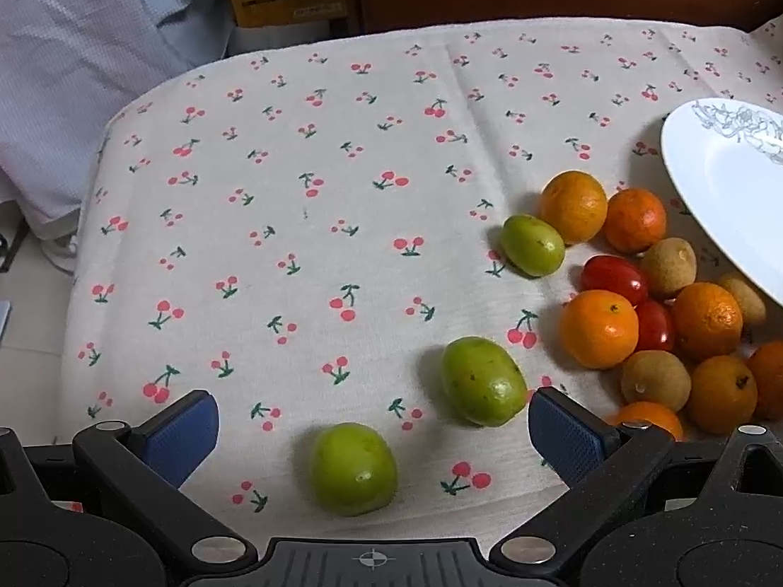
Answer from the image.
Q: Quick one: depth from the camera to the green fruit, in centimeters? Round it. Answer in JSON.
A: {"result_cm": 16}
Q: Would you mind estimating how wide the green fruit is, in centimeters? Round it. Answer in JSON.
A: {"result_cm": 3}
